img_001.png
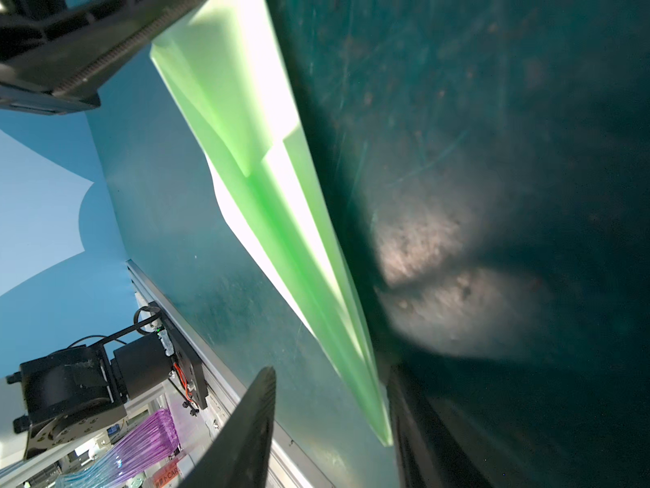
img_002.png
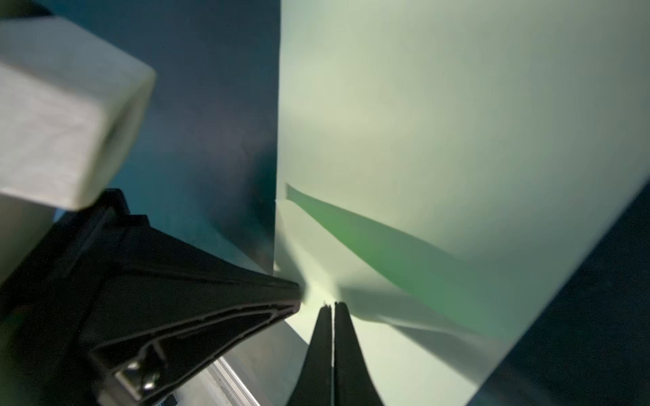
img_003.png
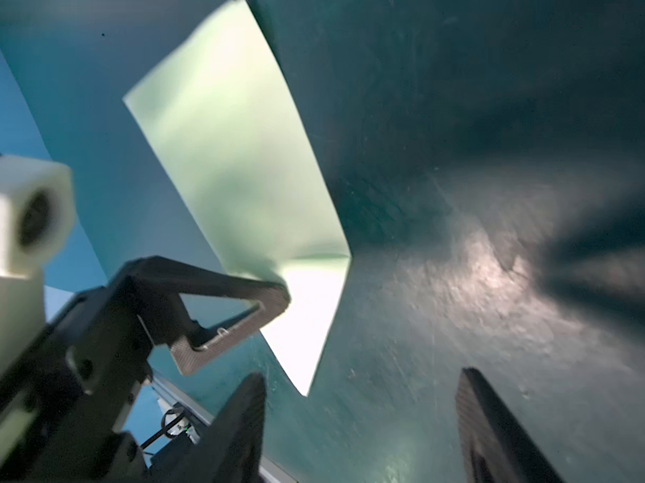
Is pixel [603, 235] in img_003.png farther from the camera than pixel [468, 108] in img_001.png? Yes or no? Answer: Yes
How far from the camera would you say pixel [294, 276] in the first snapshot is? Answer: 12.0 centimetres
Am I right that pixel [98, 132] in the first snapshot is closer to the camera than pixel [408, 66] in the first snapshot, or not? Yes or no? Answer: No
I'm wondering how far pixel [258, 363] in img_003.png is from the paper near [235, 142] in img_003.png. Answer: 18.1 centimetres
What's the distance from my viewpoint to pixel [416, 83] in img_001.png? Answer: 6.4 centimetres
